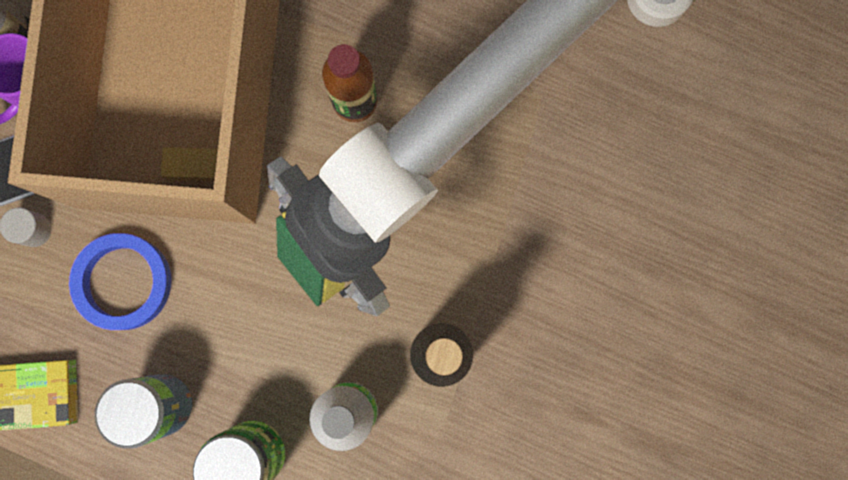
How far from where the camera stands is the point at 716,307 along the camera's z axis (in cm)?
102.7

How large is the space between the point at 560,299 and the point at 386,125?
27.2cm

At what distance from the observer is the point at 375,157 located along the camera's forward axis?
0.58 m

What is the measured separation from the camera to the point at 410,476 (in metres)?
1.01

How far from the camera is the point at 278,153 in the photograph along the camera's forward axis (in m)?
1.04

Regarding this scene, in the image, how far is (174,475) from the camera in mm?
1006

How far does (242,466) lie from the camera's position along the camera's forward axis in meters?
0.88

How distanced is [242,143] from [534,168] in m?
0.32

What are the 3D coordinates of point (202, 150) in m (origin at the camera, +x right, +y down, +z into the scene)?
(-0.239, -0.097, 1.011)

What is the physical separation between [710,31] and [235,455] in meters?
0.69

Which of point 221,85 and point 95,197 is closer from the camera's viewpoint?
point 95,197

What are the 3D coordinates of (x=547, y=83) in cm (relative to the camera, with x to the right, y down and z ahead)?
(13.9, -17.6, 105.2)

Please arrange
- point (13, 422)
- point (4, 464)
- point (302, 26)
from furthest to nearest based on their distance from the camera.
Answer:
1. point (4, 464)
2. point (302, 26)
3. point (13, 422)

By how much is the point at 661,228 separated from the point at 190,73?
552 mm

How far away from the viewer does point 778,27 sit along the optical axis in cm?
106.0

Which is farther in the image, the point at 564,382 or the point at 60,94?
the point at 564,382

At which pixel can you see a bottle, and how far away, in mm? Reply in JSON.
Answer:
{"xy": [350, 83], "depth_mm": 919}

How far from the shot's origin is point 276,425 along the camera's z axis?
1012 millimetres
